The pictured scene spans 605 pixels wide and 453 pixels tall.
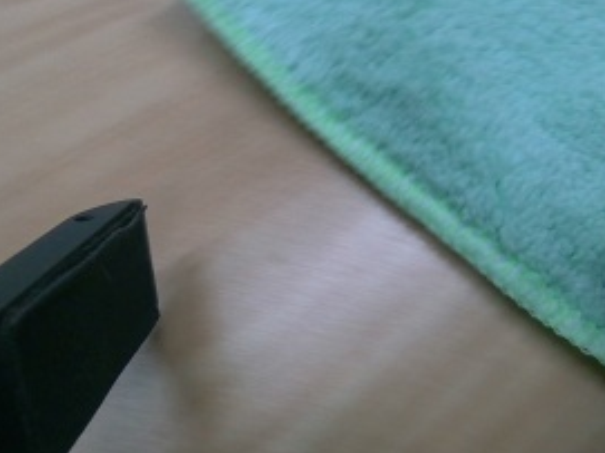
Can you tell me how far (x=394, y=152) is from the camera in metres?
0.098

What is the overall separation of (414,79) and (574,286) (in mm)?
53

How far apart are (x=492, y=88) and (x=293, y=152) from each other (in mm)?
47

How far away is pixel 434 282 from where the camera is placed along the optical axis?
0.099 meters

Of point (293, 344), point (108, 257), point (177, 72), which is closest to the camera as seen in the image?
point (108, 257)

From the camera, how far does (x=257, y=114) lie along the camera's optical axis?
0.119 meters

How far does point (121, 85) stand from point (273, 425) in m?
0.091

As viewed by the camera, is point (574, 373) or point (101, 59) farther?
point (101, 59)

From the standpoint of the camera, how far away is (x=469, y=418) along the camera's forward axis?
0.089 meters

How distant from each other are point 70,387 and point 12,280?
16mm

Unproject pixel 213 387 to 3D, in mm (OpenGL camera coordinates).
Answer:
(-17, -32, -98)

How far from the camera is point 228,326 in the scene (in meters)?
0.101

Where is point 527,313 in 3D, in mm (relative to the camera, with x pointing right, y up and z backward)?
(44, -17, -90)

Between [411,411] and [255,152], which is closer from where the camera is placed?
[411,411]

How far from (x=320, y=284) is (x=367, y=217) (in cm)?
1.8

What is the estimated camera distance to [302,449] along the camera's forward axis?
3.59 inches

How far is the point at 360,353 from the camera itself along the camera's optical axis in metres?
0.096

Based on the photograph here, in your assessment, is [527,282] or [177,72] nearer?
[527,282]

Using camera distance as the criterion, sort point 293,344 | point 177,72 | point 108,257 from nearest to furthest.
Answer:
1. point 108,257
2. point 293,344
3. point 177,72

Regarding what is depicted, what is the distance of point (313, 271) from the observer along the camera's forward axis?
103 mm

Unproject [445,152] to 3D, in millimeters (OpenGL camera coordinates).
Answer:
(29, 15, -96)

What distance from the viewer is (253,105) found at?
11.9 cm

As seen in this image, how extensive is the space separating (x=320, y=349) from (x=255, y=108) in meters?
0.059
